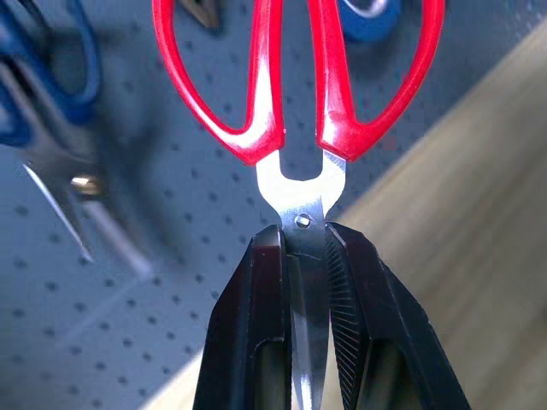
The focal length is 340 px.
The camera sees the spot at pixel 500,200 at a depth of 29 cm.
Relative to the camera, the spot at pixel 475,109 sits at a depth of 39 cm.
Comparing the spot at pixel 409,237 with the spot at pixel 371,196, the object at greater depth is the spot at pixel 371,196.
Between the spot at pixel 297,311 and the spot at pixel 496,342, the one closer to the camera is the spot at pixel 297,311.
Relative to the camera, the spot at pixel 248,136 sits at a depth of 10 cm.
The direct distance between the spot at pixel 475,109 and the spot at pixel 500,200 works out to 15 cm.
